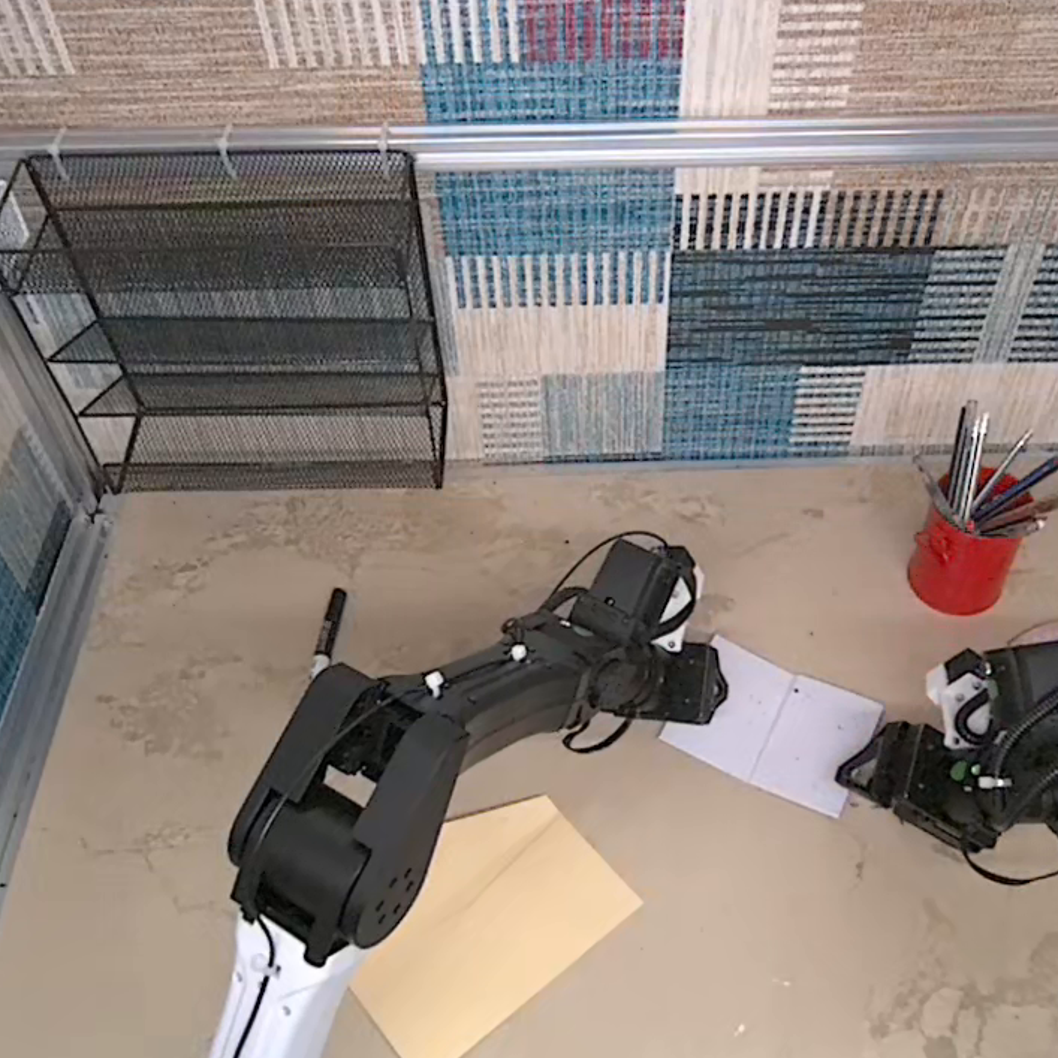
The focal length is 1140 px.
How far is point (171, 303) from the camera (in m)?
1.100
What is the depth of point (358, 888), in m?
0.578
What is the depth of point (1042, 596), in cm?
111.8
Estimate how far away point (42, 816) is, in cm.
97.6
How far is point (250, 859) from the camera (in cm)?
60.1
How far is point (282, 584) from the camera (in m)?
1.139
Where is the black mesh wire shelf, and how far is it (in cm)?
(202, 309), 110.9 cm
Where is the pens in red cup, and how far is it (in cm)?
(991, 494), 106.9 cm
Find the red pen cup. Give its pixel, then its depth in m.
(956, 566), 1.066 m
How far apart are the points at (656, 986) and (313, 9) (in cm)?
80.0
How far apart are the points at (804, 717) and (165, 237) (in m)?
0.732
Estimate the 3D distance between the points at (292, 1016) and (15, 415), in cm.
78.2
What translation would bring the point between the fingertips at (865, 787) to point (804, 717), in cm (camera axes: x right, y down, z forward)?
-3.8, -5.0, 7.3
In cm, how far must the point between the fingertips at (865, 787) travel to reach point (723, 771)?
12.2
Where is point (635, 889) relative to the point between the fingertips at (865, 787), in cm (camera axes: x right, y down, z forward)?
-19.6, 7.5, -3.9
